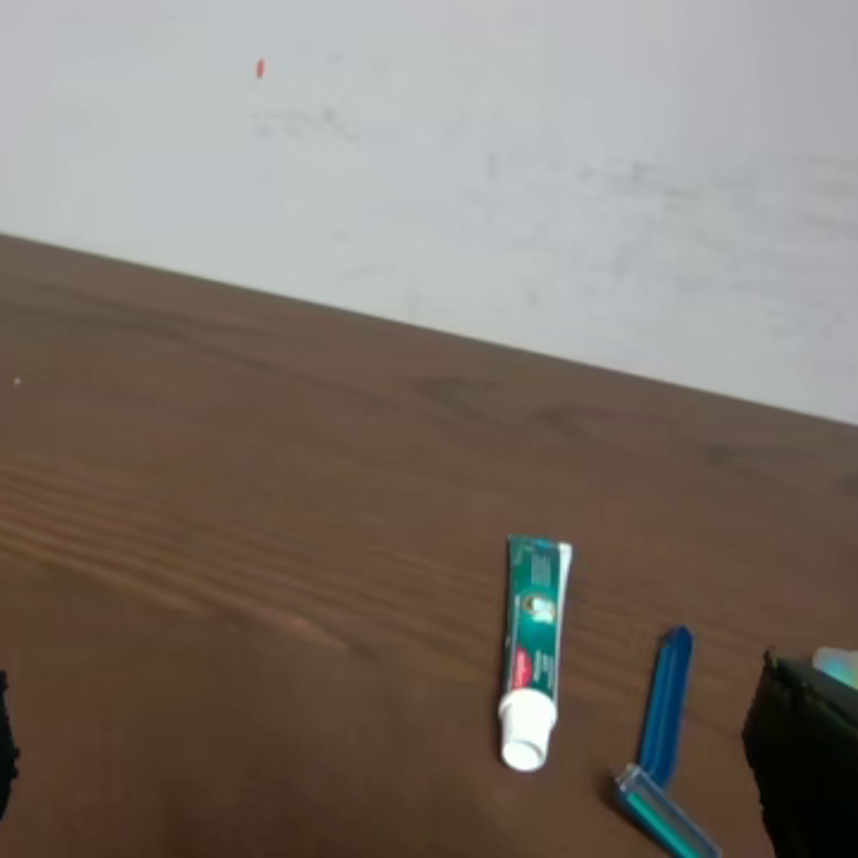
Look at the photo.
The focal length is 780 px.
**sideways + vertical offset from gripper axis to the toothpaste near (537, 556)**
Right: 8.2 centimeters, then down: 14.6 centimeters.

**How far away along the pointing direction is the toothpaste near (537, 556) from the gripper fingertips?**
23.7 centimeters.

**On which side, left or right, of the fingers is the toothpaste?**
Right.

